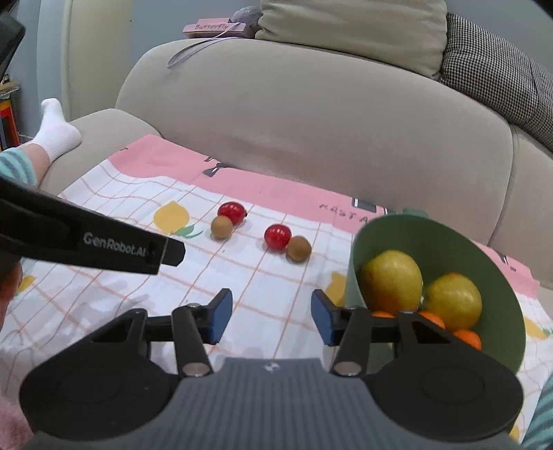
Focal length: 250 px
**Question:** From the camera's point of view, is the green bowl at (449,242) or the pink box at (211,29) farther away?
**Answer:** The pink box is further.

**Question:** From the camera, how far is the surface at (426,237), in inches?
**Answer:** Estimated at 9.9 inches.

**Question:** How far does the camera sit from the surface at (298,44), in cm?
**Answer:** Somewhere near 45.3 centimetres.

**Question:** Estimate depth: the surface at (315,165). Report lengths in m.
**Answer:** Estimated at 0.459 metres.

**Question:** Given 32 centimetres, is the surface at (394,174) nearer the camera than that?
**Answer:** nope

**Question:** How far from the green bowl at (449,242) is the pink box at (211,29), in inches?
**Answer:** Around 27.3 inches.

